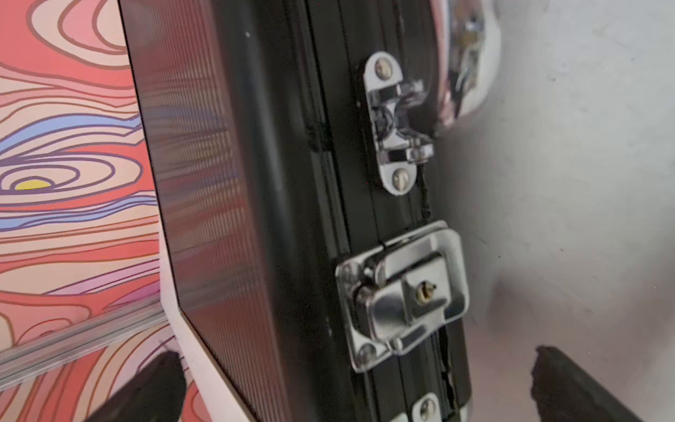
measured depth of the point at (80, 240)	54.1cm
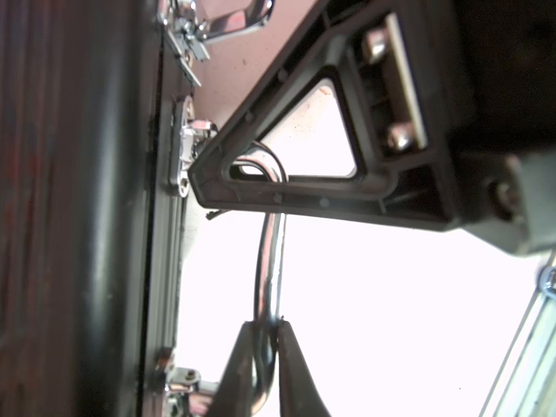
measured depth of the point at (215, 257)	16.0cm
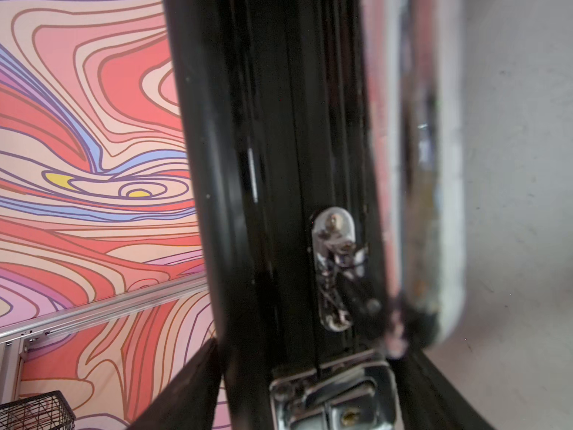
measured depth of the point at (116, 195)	47.4cm
